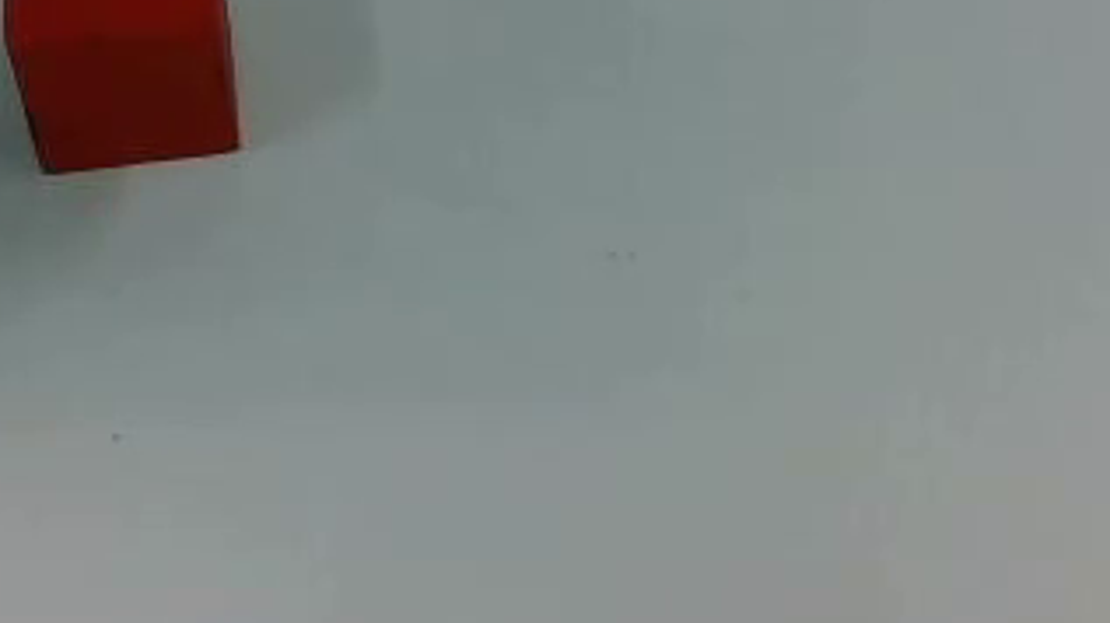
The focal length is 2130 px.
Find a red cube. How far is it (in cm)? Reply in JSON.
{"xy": [117, 12], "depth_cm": 48.3}
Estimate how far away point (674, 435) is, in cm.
46.1
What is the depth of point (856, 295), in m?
0.483
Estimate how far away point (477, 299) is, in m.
0.488
